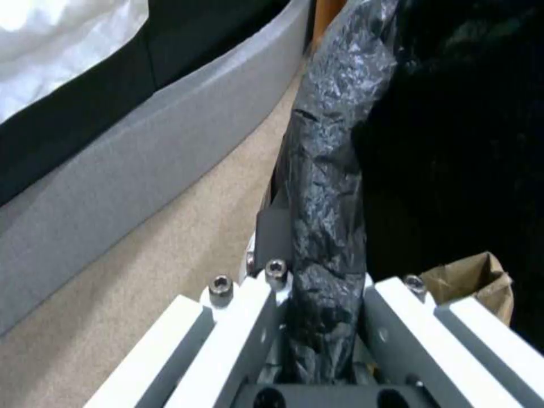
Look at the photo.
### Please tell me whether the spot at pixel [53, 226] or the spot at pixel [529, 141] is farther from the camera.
spot at pixel [53, 226]

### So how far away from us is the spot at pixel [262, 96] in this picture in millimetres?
793

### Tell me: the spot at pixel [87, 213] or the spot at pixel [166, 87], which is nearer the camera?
spot at pixel [87, 213]

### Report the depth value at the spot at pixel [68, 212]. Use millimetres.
454

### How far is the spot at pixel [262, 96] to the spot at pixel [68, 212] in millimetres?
518

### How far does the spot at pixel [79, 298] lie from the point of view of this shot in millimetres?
493

